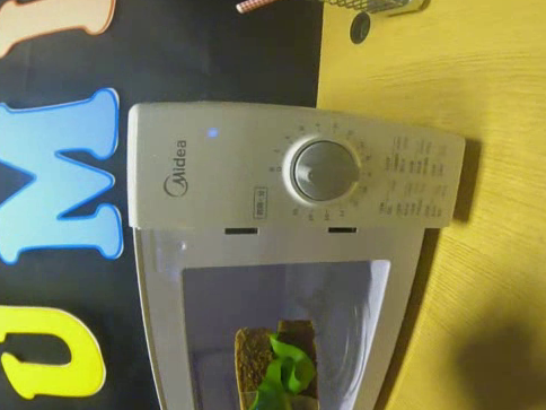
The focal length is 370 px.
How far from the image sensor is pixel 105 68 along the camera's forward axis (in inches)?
23.01

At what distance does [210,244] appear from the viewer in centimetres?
23.7

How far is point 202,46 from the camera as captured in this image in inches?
23.82

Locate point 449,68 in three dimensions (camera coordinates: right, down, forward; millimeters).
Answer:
(163, -160, 306)

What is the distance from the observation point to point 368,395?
339mm

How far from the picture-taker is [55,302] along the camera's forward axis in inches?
25.47

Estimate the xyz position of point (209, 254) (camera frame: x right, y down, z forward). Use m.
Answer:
(-0.042, 0.037, 0.239)

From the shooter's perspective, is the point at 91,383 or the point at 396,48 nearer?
the point at 396,48

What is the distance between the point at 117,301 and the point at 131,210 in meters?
0.561

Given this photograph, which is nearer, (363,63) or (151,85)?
(363,63)

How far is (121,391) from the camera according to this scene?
0.699 metres

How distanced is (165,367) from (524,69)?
1.244ft

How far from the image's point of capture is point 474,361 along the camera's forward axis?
0.780 ft

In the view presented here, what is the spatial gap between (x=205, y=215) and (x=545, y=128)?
9.08 inches

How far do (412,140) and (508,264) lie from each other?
0.122 meters

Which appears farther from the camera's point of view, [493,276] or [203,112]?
[493,276]

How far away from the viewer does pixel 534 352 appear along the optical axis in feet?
0.591

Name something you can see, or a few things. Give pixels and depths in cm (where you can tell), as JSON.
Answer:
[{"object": "white microwave oven", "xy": [276, 229], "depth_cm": 24.1}, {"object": "green lettuce leaf", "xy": [276, 399]}, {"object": "round grey dial", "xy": [324, 169], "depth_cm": 22.2}]
